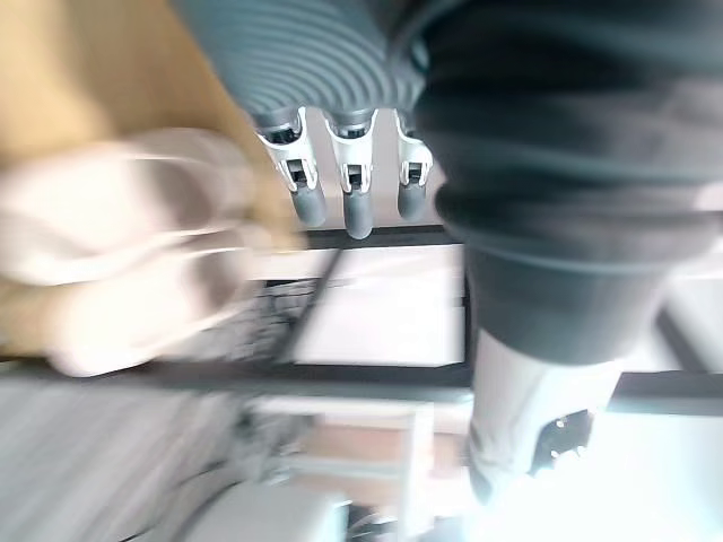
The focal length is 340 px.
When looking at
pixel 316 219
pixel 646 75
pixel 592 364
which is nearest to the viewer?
pixel 646 75

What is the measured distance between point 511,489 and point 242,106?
116 mm

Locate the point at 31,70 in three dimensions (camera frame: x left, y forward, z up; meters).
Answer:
(0.221, 0.217, 0.135)

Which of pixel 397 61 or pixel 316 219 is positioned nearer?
pixel 397 61

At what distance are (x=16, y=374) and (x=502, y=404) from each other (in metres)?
0.378

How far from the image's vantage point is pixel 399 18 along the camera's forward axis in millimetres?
53

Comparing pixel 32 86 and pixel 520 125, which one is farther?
pixel 32 86

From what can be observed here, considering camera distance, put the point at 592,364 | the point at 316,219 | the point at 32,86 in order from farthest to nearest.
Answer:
1. the point at 32,86
2. the point at 316,219
3. the point at 592,364

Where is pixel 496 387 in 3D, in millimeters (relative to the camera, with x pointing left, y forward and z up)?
(-30, 82, -26)

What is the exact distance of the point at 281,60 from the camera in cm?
6.5

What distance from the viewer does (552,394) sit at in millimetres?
75

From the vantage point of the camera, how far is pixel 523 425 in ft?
0.264

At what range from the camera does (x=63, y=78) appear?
9.22 inches

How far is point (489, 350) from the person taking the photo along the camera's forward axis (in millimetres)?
76

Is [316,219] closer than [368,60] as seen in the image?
No

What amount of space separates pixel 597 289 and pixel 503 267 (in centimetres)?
1.5

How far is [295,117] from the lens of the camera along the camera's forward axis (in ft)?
0.303

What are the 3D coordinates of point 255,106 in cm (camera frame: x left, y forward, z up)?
(2.8, 8.1, 4.1)

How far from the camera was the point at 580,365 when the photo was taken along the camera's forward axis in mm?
69

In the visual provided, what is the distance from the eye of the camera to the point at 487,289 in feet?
0.222

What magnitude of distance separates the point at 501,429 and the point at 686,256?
53 millimetres

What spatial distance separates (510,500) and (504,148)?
8.8cm
